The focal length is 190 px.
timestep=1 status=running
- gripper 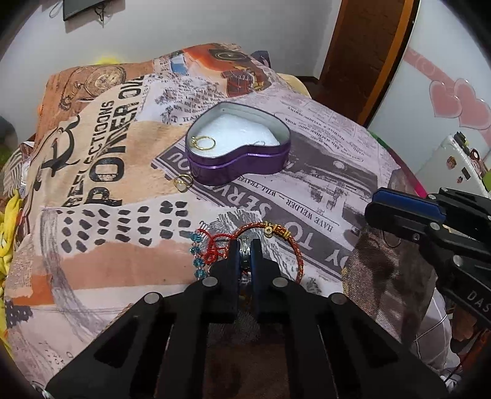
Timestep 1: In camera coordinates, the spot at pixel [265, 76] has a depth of 378 mm.
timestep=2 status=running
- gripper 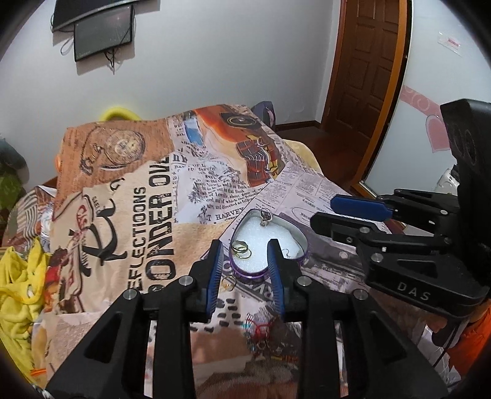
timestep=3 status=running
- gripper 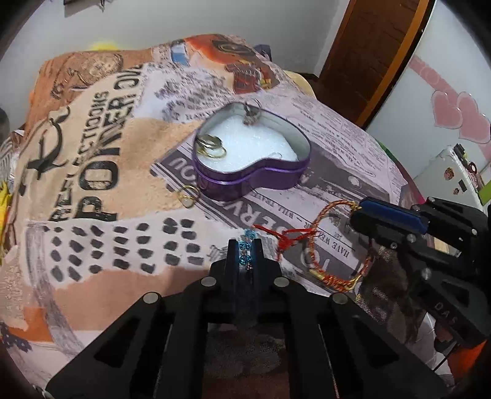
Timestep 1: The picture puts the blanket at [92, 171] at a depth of 145 mm.
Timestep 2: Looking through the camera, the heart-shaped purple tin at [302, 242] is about 233 mm away.
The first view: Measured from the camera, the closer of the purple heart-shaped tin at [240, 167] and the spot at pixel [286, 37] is the purple heart-shaped tin at [240, 167].
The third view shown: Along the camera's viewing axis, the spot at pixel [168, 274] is 108 mm out.
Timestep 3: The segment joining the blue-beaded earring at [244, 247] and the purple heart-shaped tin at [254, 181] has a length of 54 mm.
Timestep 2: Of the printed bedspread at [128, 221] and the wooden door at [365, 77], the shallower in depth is the printed bedspread.
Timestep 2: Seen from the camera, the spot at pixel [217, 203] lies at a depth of 306 mm.
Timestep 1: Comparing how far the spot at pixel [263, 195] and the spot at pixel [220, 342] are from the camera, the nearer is the spot at pixel [220, 342].
